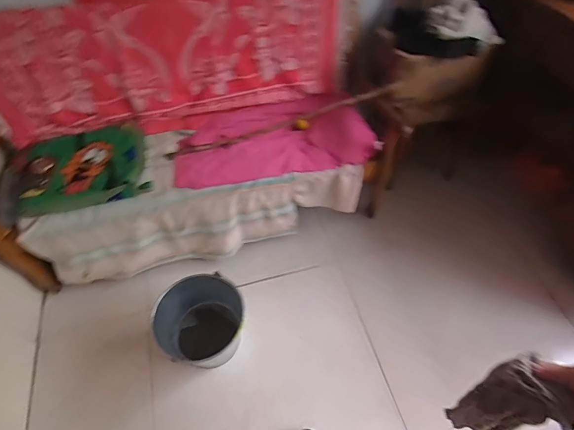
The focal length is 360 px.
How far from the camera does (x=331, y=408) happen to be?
120.5 centimetres

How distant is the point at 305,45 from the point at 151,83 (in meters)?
0.64

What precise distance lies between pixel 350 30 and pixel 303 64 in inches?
8.95

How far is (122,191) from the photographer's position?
48.97 inches

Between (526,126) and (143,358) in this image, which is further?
(526,126)

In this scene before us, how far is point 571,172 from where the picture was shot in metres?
1.50

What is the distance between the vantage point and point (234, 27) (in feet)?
4.50

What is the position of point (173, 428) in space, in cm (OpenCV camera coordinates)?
(-36.5, 69.2, 115.6)

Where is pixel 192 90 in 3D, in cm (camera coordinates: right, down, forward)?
(-37.0, -49.3, 142.3)

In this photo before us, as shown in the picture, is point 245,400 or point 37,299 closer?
point 245,400

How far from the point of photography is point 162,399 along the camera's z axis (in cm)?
120.8

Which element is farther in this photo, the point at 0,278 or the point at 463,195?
the point at 463,195

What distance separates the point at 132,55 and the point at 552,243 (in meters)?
2.01

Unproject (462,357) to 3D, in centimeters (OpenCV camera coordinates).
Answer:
(71.4, 57.9, 141.2)

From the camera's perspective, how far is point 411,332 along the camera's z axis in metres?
1.47

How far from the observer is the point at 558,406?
48.9 centimetres

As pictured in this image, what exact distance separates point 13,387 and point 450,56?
6.121 feet

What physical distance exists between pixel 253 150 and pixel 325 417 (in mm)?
996

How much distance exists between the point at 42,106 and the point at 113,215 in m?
0.50

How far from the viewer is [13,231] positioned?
1.21 metres

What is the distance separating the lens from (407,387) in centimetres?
135.5

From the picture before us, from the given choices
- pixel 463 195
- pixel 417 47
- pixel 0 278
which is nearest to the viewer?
pixel 0 278

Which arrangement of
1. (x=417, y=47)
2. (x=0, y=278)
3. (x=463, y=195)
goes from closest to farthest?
(x=0, y=278) < (x=417, y=47) < (x=463, y=195)
